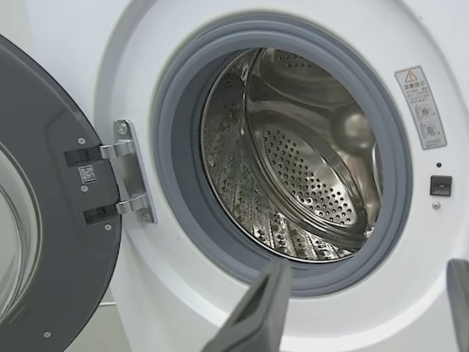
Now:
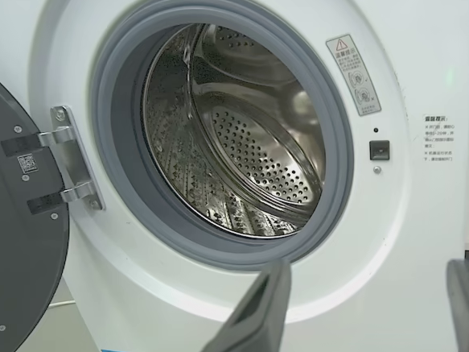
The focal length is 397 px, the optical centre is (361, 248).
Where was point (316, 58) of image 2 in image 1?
[382, 87]
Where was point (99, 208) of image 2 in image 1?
[150, 221]
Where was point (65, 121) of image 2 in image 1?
[127, 134]
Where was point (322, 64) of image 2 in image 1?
[387, 93]
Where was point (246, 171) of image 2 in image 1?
[292, 189]
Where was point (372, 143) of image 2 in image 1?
[434, 178]
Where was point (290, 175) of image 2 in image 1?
[334, 196]
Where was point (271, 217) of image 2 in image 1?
[313, 236]
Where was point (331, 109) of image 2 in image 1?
[393, 140]
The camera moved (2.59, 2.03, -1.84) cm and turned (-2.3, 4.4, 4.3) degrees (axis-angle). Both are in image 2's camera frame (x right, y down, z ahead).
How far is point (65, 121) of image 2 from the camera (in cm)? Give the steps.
Same point in image 1: (127, 134)
Lens distortion: too large to triangulate
Depth by eye ~ 49.8 cm
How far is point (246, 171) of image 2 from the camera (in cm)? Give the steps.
Same point in image 1: (292, 189)
Lens distortion: small
With the camera's turn undone = (292, 189) rotated by (2.3, -4.4, -4.3) degrees = (255, 178)
Shift in x = 255 - 246 = 9 px, too small to triangulate
Depth by eye ~ 89.1 cm
